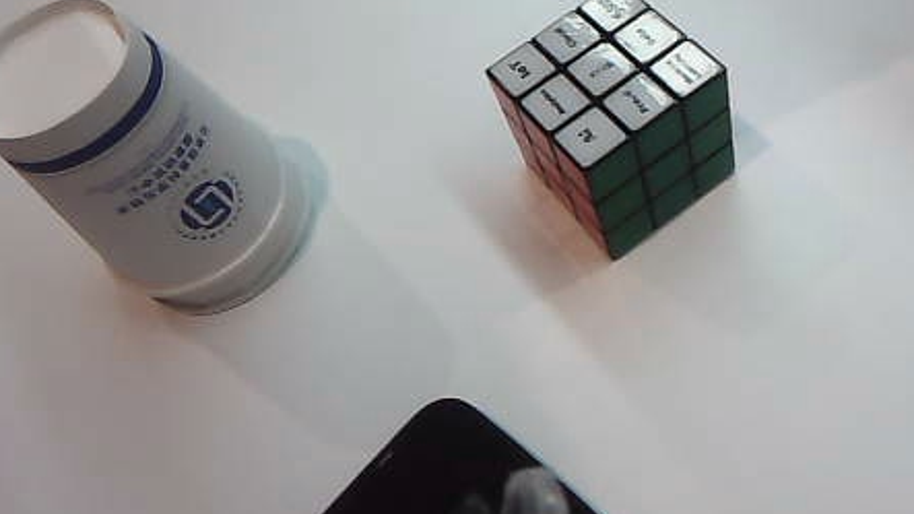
Query: Reading the photo row by row from the top, which of the cup or the colour cube at pixel (613, 100) would you reach first?
Result: the colour cube
Query: If I drag the cup straight toward the colour cube at pixel (613, 100), which way does it move in the image, left or right?
Result: right
Query: Which side of the colour cube at pixel (613, 100) needs a block so the cup can't slide sideways into it, left or right, from the camera's view?
Result: left
